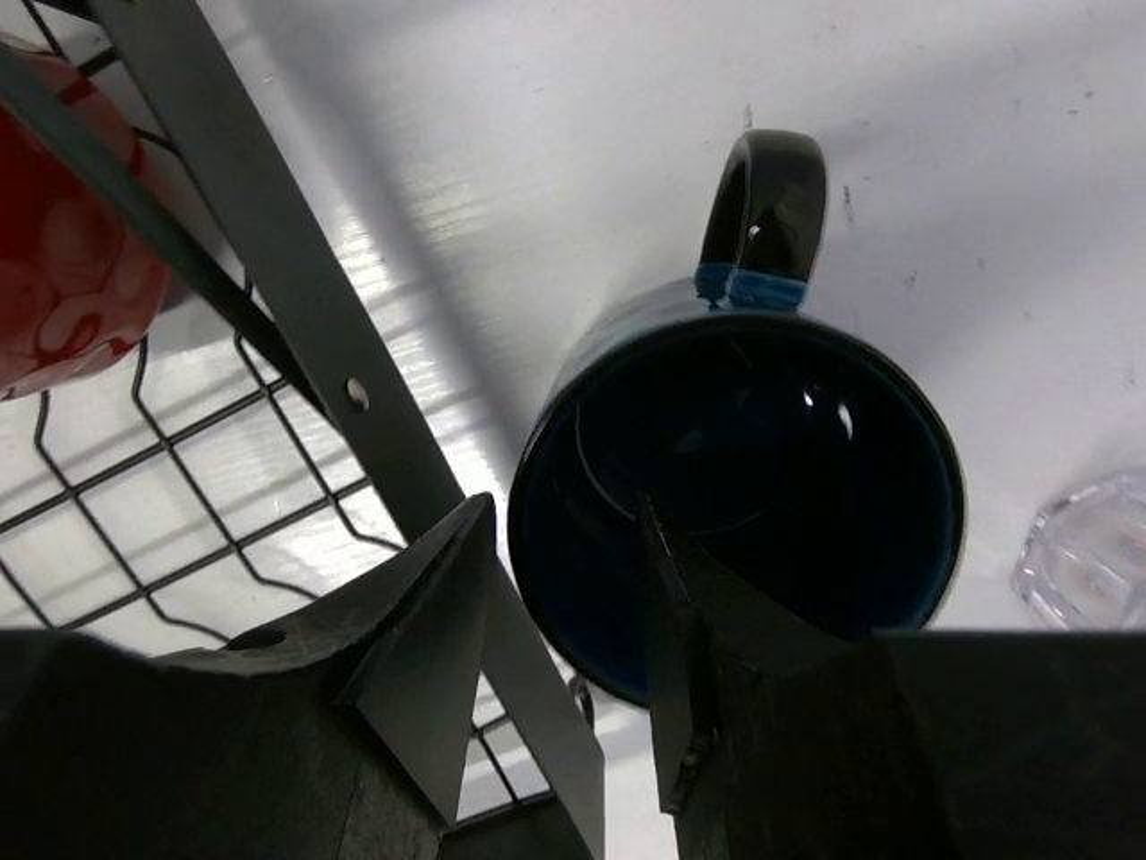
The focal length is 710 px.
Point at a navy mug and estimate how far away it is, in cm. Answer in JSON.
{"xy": [781, 439], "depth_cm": 20.9}
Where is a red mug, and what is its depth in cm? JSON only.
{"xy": [81, 278], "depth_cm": 15.9}
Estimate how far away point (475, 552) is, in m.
0.127
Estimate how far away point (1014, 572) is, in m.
0.232
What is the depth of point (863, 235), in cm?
20.1
